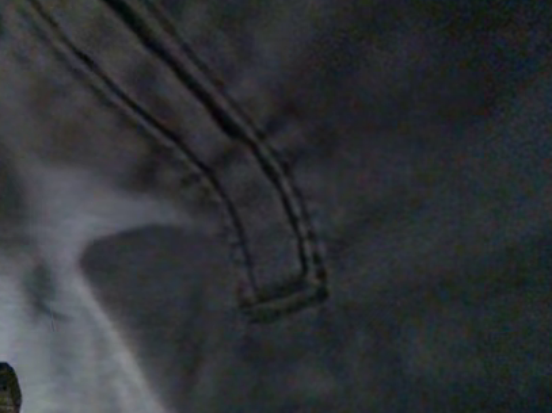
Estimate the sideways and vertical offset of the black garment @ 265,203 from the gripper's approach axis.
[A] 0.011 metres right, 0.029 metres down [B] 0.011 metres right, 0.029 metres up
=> B
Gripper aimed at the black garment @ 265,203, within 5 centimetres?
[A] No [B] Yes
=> B
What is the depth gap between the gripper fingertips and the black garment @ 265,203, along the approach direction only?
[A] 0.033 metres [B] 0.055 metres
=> A
